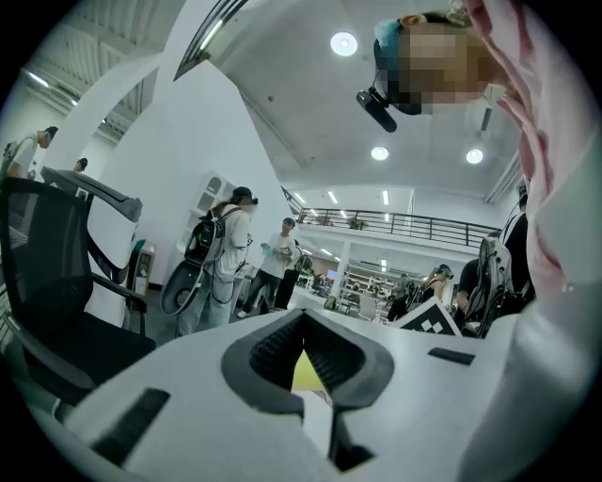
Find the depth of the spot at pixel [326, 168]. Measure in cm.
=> 601 centimetres
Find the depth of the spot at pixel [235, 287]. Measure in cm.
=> 201 centimetres
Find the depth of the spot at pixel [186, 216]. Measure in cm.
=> 156 centimetres
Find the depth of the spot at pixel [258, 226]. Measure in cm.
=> 272 centimetres
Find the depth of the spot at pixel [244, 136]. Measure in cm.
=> 210 centimetres
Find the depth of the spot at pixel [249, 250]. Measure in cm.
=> 264 centimetres
